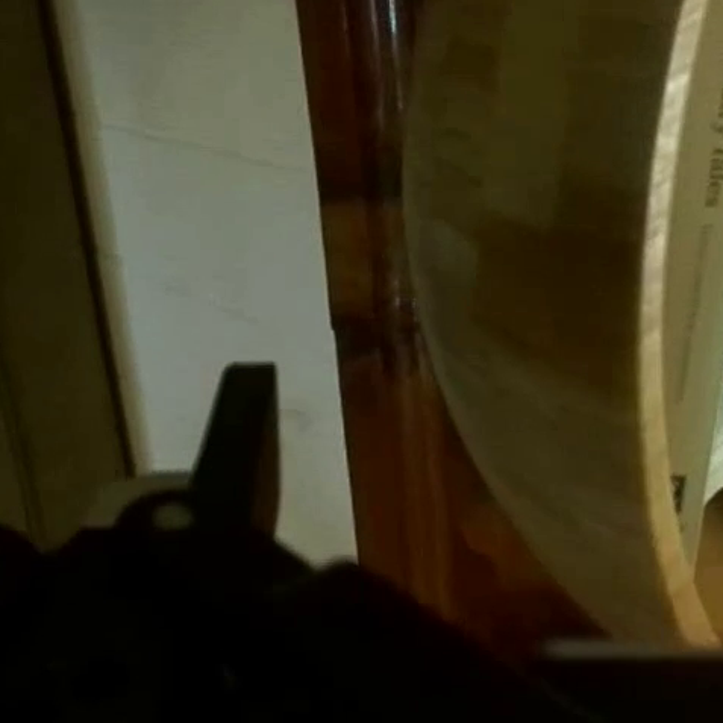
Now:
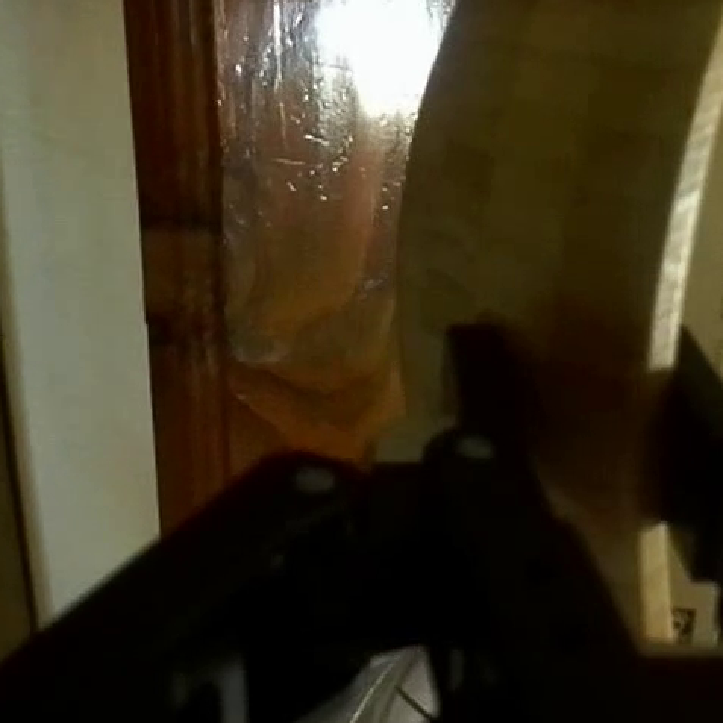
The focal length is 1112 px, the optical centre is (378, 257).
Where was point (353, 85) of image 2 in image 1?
hidden
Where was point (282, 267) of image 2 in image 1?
hidden
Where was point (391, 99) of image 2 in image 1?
hidden
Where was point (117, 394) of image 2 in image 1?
hidden
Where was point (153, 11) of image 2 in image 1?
out of view
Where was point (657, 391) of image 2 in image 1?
on the gripper
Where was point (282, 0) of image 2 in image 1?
out of view
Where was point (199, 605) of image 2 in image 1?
on the gripper
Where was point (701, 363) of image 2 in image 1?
on the gripper
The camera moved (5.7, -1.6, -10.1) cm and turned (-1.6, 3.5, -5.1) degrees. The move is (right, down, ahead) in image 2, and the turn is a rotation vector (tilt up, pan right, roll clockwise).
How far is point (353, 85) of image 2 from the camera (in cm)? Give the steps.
Same point in image 1: hidden, so can't triangulate
Depth ~ 46.2 cm
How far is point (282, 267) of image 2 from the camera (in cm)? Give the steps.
Same point in image 1: hidden, so can't triangulate
Depth ~ 45.5 cm
